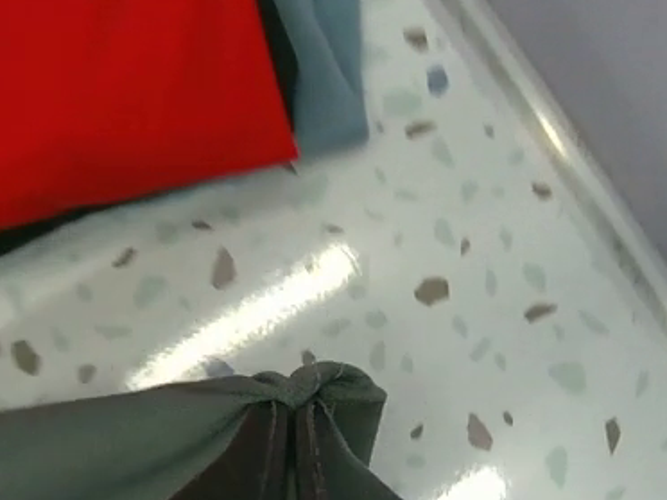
### Report the point-to-point distance between pixel (463,194) and pixel (250,15). Answer in inches.
6.1 inches.

### How far does pixel (341,189) lie from the point of view of this shot (inches)?
15.6 inches.

### Identify whichever of pixel (589,90) and pixel (47,146) lies farther from the camera.
Pixel (589,90).

### Is the distance from the camera to pixel (250,15) smaller than the distance from the camera to pixel (372,230)?
Yes.

